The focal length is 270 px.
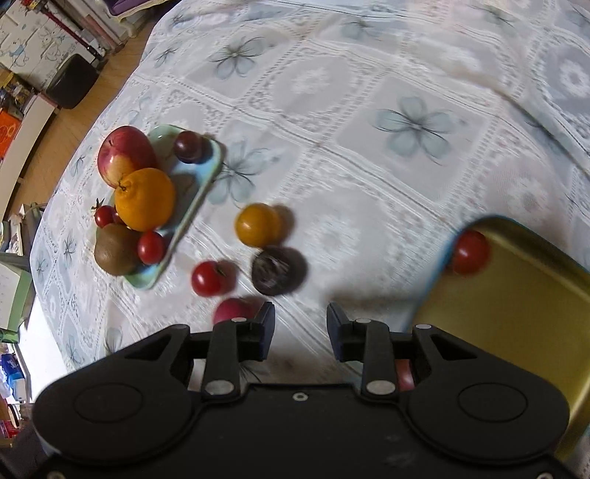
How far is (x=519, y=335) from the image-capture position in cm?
16.0

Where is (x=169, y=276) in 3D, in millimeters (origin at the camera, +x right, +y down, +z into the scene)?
(-139, 36, 263)

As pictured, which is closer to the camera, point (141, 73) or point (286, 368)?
point (286, 368)

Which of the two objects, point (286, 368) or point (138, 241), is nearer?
point (286, 368)

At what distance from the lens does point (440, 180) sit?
0.207 m

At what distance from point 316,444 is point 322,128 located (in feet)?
0.833

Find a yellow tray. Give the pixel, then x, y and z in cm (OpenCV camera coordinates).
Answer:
(516, 302), at (17.1, 4.9, 16.7)

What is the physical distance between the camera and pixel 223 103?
0.297 meters

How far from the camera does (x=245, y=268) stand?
24.2 cm

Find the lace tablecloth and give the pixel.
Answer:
[369, 110]

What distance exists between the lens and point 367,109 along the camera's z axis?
24.0cm

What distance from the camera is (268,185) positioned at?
251 mm

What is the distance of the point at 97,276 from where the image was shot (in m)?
0.292

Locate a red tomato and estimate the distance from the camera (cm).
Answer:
(471, 251), 16.5 cm

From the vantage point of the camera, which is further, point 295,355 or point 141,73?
point 141,73

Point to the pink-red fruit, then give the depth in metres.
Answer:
(236, 310), 0.206 metres

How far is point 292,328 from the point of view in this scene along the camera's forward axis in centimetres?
21.4

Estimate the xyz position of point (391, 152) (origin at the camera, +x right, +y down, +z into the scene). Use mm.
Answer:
(78, -78, 223)

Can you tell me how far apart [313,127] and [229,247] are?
0.140m

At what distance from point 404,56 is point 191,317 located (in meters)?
0.362

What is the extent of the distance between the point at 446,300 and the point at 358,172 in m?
0.127
